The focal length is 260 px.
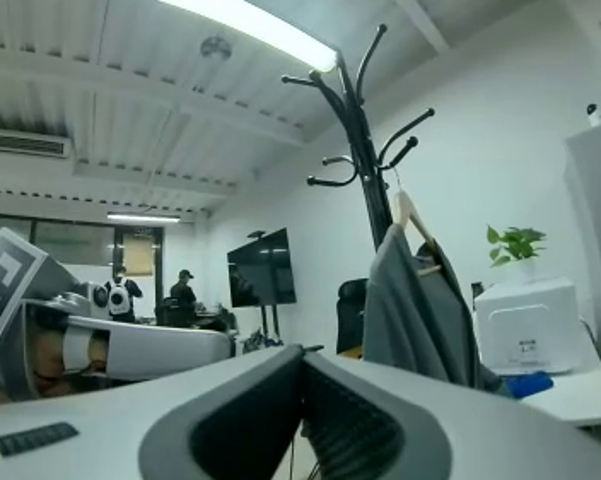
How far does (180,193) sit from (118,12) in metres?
3.148

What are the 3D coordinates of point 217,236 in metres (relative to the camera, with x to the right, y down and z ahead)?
(-1.489, -0.054, 4.510)

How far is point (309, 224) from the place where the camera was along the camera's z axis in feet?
8.724

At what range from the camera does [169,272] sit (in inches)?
173.75

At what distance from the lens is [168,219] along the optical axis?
4.174m

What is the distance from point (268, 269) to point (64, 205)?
3.898 m

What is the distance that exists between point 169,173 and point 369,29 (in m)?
3.094

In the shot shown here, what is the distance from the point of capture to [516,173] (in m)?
1.252

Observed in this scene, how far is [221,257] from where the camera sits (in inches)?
172.46

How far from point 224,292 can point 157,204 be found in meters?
2.031

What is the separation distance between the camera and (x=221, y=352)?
0.142m

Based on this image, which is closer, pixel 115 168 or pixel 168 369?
pixel 168 369

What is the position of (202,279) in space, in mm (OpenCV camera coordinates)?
(-1855, 756, 4691)

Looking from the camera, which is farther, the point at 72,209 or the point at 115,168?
the point at 72,209

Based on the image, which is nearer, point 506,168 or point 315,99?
point 506,168

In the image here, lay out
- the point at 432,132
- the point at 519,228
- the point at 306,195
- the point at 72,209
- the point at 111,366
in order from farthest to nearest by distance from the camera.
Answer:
the point at 72,209
the point at 306,195
the point at 432,132
the point at 519,228
the point at 111,366

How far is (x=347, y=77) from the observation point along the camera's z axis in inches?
23.78

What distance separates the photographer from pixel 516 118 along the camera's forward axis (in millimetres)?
1219

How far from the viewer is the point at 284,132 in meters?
2.628

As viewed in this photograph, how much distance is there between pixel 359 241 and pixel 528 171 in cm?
134.5

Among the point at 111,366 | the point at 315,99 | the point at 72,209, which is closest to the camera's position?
the point at 111,366

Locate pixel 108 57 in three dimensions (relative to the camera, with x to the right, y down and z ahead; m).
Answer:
(-1.469, -1.378, 1.417)

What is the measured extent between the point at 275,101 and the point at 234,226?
217.1 cm
